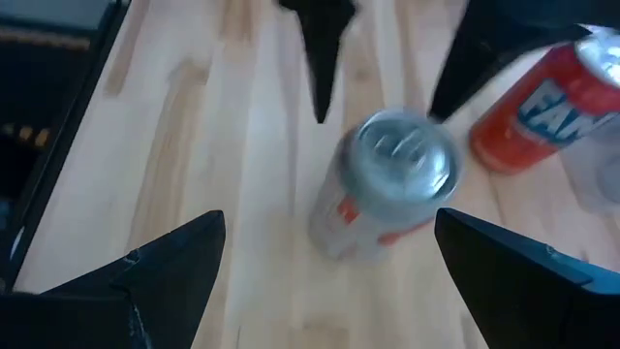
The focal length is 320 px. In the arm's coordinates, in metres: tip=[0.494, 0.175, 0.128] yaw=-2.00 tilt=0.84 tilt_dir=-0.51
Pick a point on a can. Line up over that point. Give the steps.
Can: at (560, 102)
Spot straight below the gripper: (303, 285)
Error right in the image ~ 0.172 m
Error up in the image ~ 0.112 m
Image right, in the arm's axes = (cos(yaw), sin(yaw)) = (cos(-2.00), sin(-2.00)) = (-0.416, -0.909)
Image up, in the arm's axes = (-sin(yaw), cos(yaw)) = (0.909, -0.416)
Move = error right * image right + error up * image up = 0.172 * (-0.416, -0.909) + 0.112 * (0.909, -0.416) = (0.030, -0.203) m
Goal = tip + move = (0.494, 0.175) + (0.030, -0.203) = (0.524, -0.028) m
Length of the move = sqrt(0.030**2 + (-0.203)**2) = 0.205 m
Already lined up (within 0.02 m)? 0.205 >= 0.02, so no
